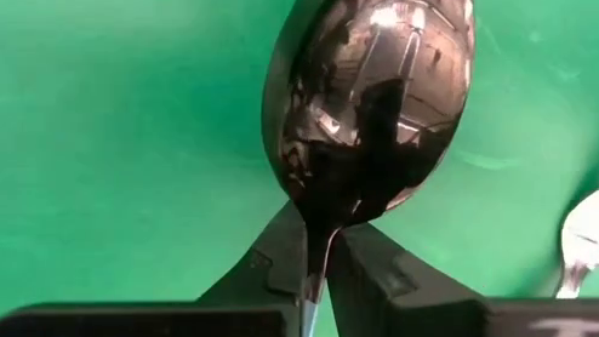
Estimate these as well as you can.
Check which of the point at x=576, y=172 and the point at x=378, y=35 is farther from the camera. Return JSON.

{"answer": "point at x=576, y=172"}

Estimate depth: the point at x=471, y=326. Report lengths in cm. Return JSON.

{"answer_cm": 4}

What's the range from the camera to the point at x=1, y=228 in cm? Return JSON.

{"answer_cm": 13}

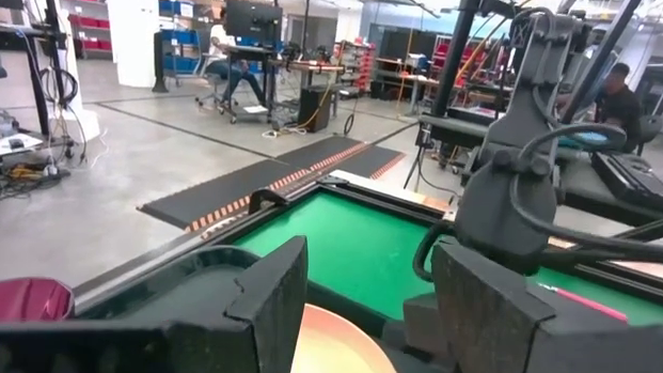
Check which of the point at x=82, y=242 and the point at x=340, y=143 is farther from the camera. Return JSON.

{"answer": "point at x=340, y=143"}

Estimate depth: the point at x=199, y=172. Report lengths in cm. Return JSON.

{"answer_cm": 320}

What's the range from the camera to the point at x=56, y=114 in cm? Return JSON.

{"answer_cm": 317}

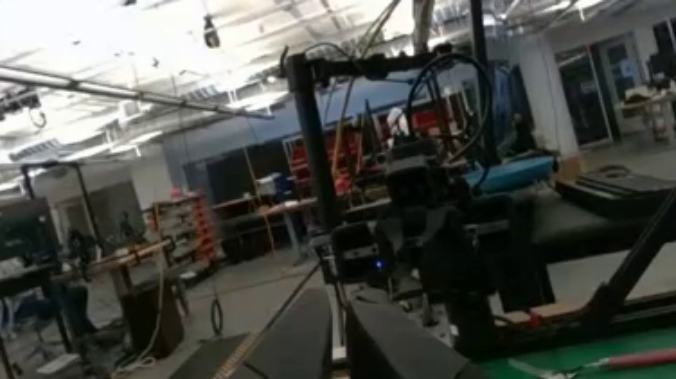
Estimate depth: the point at x=81, y=209. Report lengths in cm. Return JSON.

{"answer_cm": 478}

What's the range from the camera to the point at x=90, y=87 in cm? Return JSON.

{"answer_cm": 482}

